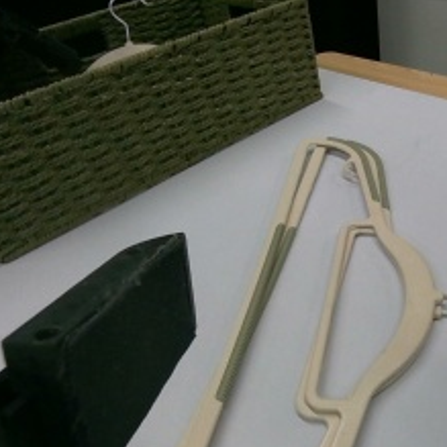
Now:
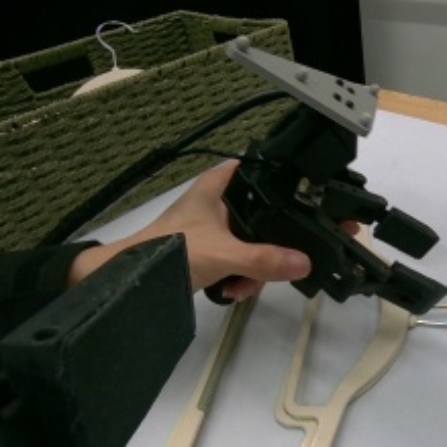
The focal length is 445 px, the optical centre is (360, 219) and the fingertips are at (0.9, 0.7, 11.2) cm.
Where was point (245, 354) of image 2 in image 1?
[264, 341]
